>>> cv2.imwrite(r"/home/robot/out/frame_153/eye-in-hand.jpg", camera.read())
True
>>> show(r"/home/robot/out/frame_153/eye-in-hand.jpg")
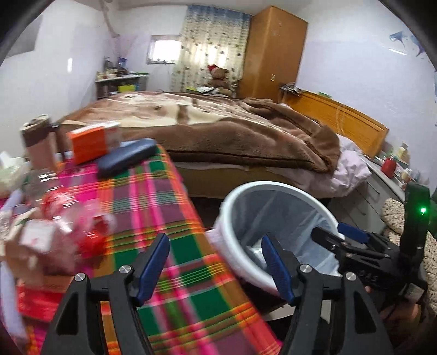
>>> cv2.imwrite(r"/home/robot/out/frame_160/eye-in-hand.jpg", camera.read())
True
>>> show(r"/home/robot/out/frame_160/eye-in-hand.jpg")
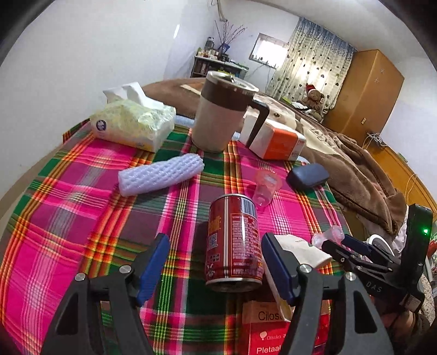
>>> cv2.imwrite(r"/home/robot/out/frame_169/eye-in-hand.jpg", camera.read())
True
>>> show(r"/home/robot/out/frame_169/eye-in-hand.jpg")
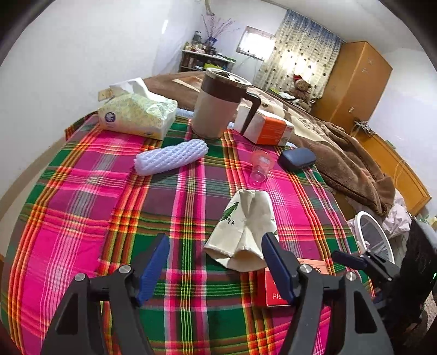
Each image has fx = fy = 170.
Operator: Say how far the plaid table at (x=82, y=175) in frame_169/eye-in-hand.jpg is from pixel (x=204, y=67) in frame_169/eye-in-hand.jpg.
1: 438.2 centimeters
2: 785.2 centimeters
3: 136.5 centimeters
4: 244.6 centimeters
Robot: 4
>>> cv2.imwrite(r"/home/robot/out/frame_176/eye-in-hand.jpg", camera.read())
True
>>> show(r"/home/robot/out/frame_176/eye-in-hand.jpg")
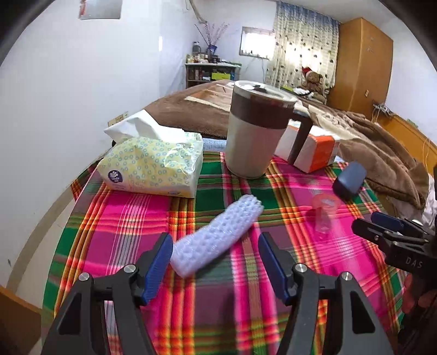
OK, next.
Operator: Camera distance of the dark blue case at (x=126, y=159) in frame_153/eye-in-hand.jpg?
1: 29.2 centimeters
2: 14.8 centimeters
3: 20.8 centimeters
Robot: 1
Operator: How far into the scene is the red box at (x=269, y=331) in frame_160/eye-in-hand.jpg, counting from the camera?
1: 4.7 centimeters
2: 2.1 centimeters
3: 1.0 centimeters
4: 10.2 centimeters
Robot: 4
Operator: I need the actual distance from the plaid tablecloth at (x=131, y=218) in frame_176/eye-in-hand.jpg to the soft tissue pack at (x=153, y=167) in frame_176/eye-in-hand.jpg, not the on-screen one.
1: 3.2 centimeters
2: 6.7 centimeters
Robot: 2
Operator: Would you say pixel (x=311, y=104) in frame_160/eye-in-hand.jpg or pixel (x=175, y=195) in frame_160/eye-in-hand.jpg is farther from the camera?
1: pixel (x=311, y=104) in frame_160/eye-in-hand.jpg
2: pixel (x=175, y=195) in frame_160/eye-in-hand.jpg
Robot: 1
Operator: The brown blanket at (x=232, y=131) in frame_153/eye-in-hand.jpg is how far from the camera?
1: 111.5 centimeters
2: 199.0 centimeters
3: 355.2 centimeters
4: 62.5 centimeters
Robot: 4
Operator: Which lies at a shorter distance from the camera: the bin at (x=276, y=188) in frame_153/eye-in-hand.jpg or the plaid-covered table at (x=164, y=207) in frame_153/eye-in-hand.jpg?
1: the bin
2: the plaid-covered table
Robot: 2
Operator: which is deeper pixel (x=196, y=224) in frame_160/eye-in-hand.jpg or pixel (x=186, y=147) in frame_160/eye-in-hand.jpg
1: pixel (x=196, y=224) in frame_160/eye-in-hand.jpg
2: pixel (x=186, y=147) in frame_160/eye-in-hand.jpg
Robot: 2
